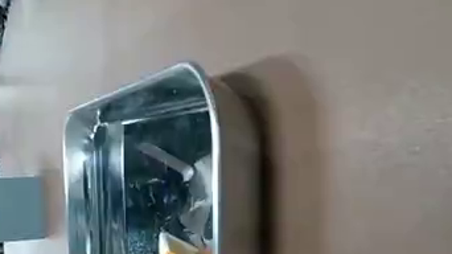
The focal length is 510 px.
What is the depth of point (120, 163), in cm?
33.4
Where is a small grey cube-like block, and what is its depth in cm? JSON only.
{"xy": [12, 207], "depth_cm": 71.0}
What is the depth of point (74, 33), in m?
0.464
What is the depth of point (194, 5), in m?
0.220
